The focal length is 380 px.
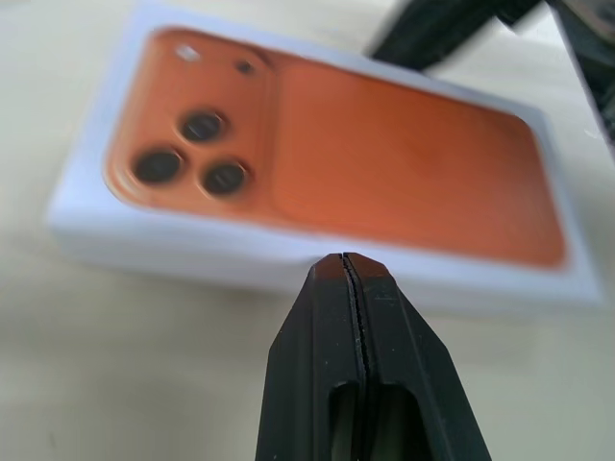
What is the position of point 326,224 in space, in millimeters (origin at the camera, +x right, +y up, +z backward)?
(5, 2, -103)

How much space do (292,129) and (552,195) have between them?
0.308 ft

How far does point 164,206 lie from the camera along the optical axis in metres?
0.096

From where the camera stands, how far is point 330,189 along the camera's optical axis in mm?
108

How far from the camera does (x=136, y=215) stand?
93 millimetres

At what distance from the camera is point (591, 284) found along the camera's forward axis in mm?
121

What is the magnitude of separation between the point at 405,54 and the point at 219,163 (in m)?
0.107

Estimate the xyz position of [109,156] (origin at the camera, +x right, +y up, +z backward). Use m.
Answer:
(-0.052, 0.020, -0.099)

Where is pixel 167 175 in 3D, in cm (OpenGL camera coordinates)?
(-3.7, 1.5, -10.0)

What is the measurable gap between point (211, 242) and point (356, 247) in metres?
0.037

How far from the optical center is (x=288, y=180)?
0.351 feet

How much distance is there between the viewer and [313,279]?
0.077 metres

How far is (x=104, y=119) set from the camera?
104mm

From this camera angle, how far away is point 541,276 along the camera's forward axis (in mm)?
115

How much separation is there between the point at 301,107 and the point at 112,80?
0.185 ft

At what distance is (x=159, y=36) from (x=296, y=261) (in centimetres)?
8.6

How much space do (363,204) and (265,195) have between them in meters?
0.028

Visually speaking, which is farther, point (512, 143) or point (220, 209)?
point (512, 143)

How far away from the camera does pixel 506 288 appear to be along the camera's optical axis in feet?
0.352

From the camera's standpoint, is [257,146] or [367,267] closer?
[367,267]

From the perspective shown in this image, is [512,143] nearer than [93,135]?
No
